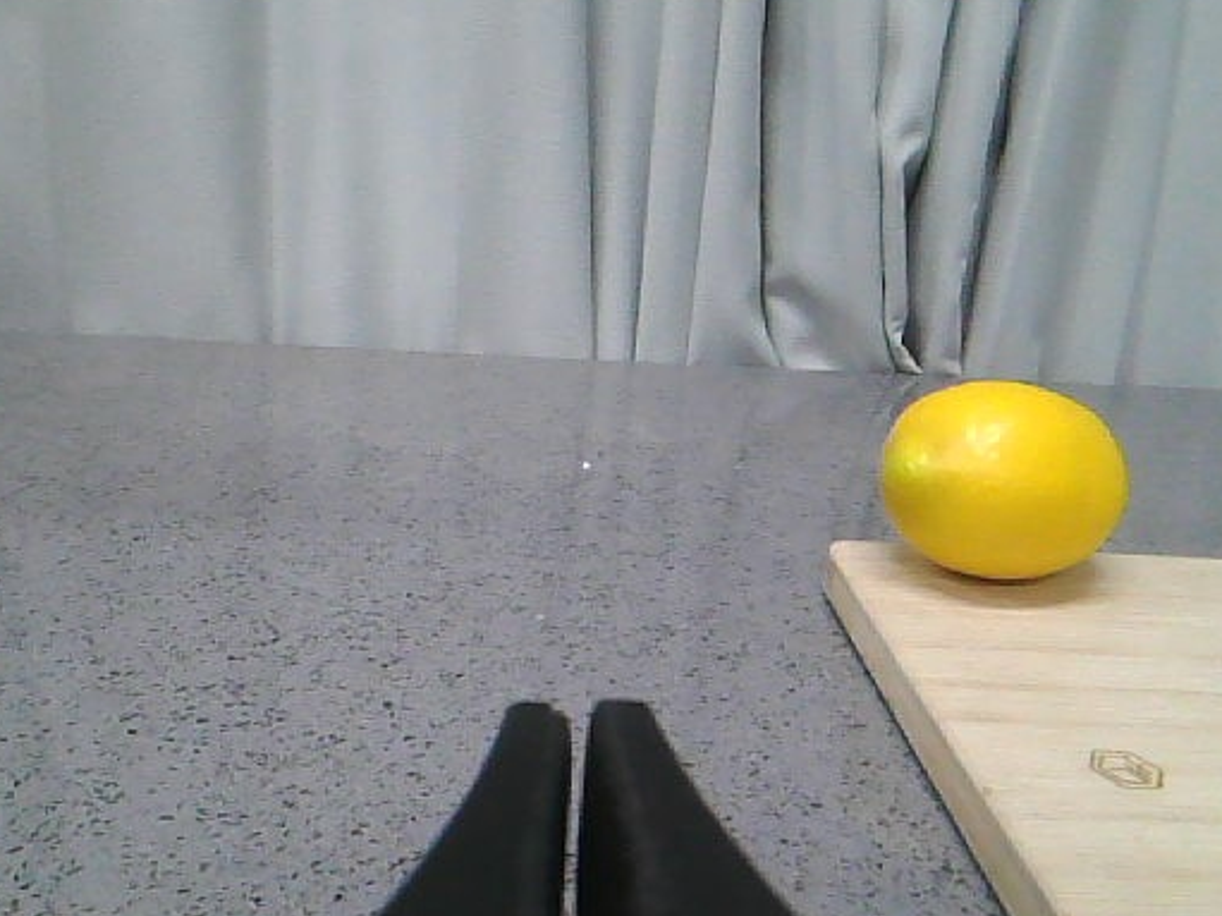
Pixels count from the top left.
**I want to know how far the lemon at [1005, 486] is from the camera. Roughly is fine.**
The scene depth at the lemon at [1005, 486] is 36 centimeters.

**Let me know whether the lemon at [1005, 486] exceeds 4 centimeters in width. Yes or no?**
yes

